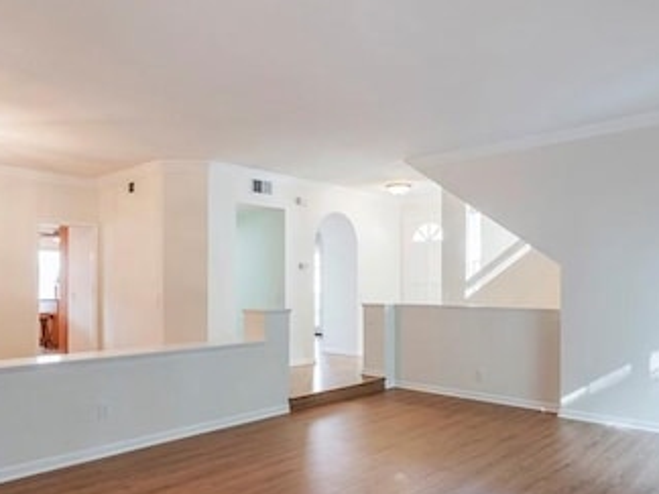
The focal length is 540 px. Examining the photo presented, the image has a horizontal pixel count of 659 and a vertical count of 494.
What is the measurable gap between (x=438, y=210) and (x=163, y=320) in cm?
514

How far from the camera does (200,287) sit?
660 centimetres

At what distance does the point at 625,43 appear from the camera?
3715mm

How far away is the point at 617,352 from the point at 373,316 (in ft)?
9.30

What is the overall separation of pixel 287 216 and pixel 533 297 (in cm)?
386

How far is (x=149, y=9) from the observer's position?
3.10 metres

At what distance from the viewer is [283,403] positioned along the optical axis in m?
5.47

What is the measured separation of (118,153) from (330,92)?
306 centimetres

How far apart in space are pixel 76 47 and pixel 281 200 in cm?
430

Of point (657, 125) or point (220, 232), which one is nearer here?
point (657, 125)

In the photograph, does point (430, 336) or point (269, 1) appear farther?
point (430, 336)

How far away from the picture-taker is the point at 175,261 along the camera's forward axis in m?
6.70

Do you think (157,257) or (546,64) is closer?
(546,64)

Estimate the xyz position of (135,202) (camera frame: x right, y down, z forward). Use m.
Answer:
(-2.61, -0.56, 7.18)

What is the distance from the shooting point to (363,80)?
4199mm

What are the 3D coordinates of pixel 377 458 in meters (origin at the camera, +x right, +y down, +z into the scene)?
(0.37, 1.66, 4.04)

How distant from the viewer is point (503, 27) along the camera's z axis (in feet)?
11.3

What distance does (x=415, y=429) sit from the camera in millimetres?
4888

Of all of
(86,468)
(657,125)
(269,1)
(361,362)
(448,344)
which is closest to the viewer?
(269,1)

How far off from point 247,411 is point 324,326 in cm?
397

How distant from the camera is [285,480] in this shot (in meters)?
3.53

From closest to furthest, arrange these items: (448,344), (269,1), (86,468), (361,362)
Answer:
1. (269,1)
2. (86,468)
3. (448,344)
4. (361,362)

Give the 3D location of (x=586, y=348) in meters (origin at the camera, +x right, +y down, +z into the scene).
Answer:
(2.51, 1.03, 5.37)
